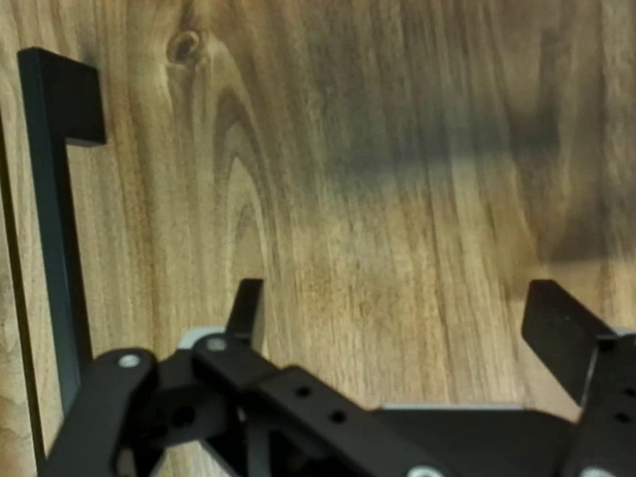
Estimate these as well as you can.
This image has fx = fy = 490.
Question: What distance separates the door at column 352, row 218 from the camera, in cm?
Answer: Its depth is about 18.5 cm.

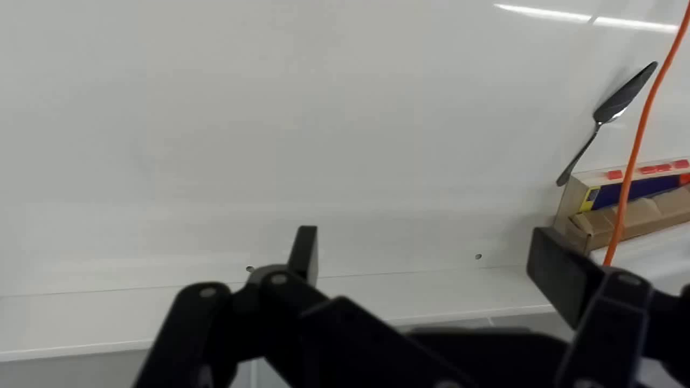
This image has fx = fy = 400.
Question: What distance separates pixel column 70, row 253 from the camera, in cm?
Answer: Its depth is about 49.3 cm.

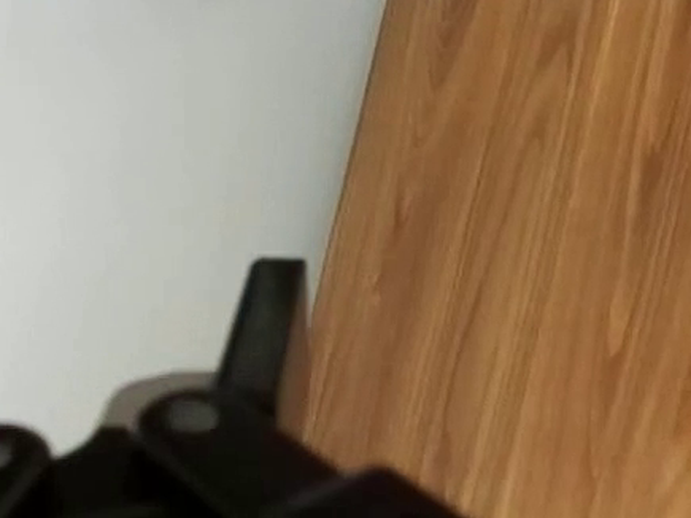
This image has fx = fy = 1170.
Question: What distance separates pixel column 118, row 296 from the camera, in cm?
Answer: Its depth is about 84.8 cm.

